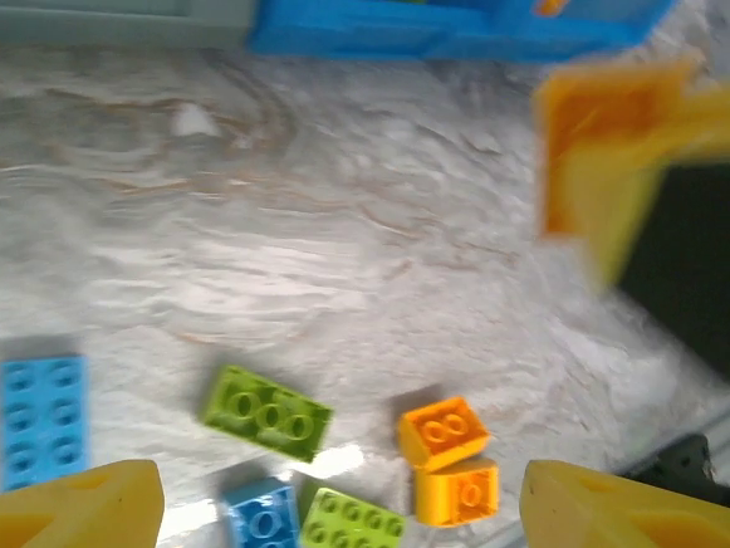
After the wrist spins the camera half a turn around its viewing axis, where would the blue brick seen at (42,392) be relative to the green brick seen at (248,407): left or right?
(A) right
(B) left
A
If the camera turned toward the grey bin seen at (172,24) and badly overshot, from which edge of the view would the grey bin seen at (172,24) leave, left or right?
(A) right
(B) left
A
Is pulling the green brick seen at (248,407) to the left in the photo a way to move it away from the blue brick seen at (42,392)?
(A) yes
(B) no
B
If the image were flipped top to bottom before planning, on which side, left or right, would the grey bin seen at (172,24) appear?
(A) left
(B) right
A
